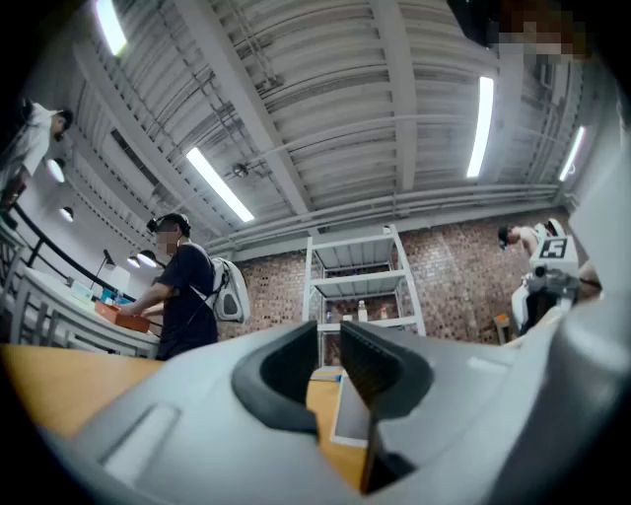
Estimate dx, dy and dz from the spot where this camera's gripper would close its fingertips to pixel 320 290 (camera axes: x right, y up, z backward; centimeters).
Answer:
(0.3, -39.9, -156.9)

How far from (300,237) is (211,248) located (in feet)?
6.885

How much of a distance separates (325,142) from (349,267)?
1669 millimetres

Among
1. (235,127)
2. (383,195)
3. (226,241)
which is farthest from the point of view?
(226,241)

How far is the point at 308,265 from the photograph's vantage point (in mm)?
1521

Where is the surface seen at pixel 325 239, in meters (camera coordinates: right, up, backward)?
(0.098, 0.206, -2.471)

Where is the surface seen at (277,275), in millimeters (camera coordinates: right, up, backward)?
(-693, -397, -2350)

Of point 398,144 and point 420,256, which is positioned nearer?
point 398,144

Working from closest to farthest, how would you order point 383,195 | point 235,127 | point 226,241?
point 235,127, point 383,195, point 226,241

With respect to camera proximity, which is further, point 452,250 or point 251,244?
point 251,244

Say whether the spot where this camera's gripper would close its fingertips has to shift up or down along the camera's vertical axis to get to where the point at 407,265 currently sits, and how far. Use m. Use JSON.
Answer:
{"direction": "down", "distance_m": 0.080}

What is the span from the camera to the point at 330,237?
2463 millimetres

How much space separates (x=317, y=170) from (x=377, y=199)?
3.046 ft

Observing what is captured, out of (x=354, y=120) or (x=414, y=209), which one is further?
(x=414, y=209)

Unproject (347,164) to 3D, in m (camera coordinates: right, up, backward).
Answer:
(0.381, 1.212, -1.869)

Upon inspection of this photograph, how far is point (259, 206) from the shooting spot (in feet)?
8.177

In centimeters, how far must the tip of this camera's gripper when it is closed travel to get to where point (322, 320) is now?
181.8

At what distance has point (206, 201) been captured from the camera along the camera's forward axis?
2294 millimetres

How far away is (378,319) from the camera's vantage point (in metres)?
1.596

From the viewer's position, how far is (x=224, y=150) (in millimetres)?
1617

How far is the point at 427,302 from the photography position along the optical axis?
1508 millimetres

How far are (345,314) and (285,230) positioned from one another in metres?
1.560

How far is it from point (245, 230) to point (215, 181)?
1.095 meters

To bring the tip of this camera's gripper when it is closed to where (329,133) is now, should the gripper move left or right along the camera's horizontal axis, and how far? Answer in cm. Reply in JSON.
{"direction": "right", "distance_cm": 11.1}

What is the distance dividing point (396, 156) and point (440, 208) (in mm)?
1264

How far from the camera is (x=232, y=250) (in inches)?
117.18

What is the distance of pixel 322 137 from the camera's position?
157.4 cm
